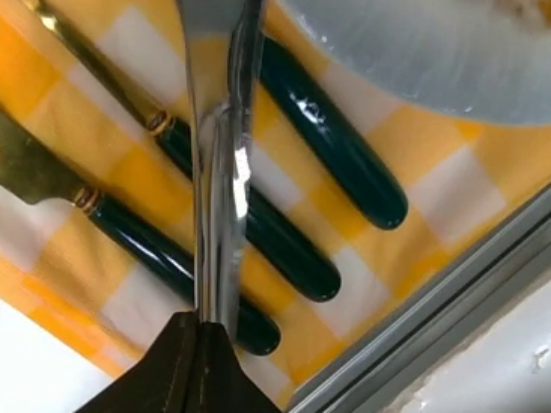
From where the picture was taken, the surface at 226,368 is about 4 inches away.
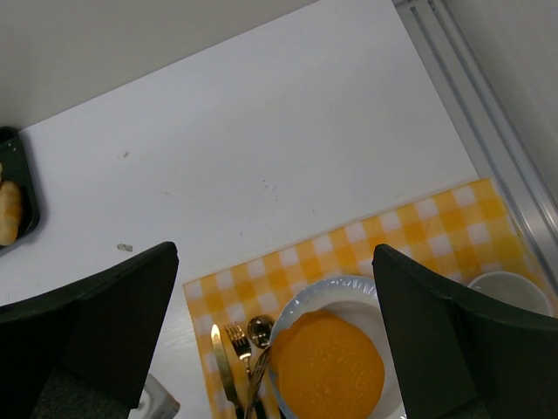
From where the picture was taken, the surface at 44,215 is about 24 inches away.
